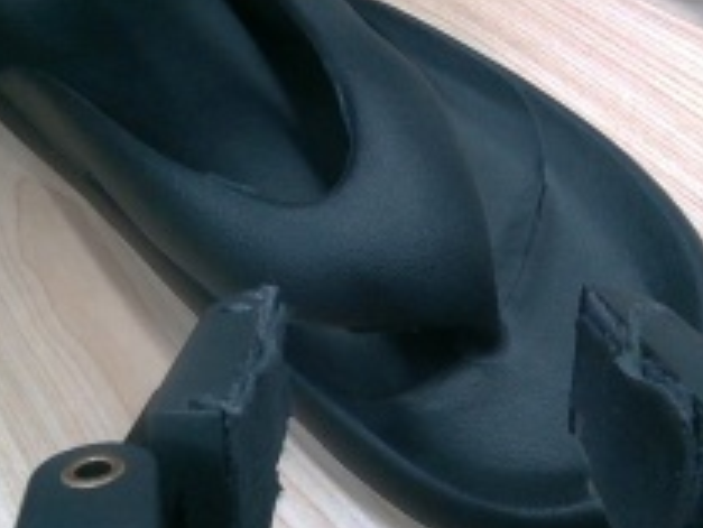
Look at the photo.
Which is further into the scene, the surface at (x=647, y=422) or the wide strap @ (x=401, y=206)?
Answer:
wide strap @ (x=401, y=206)
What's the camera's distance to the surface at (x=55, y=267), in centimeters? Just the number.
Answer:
22.2
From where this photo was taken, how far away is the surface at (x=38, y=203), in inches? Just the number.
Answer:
9.3
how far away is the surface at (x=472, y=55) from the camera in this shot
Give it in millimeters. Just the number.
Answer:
219
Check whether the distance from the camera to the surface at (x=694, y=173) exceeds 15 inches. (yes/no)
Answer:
no
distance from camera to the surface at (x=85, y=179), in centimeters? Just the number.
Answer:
22.0
